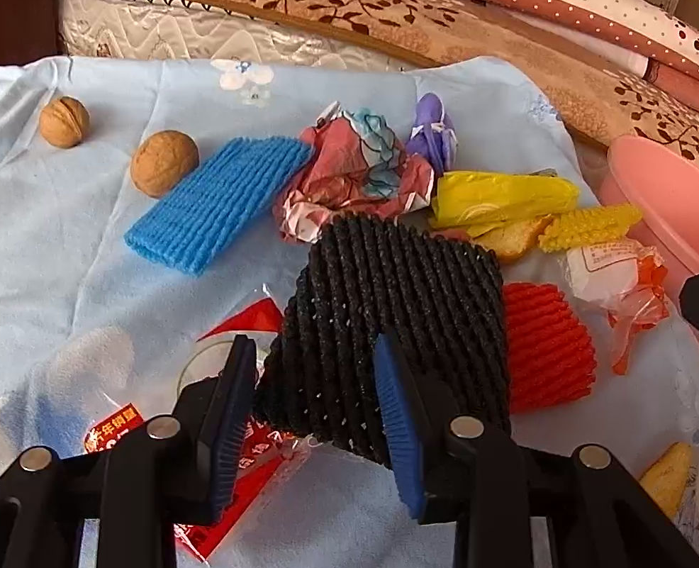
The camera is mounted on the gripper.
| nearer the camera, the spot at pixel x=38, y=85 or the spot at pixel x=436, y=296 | The spot at pixel x=436, y=296 |
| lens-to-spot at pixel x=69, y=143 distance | 220 millimeters |
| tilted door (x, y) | Not in this picture |
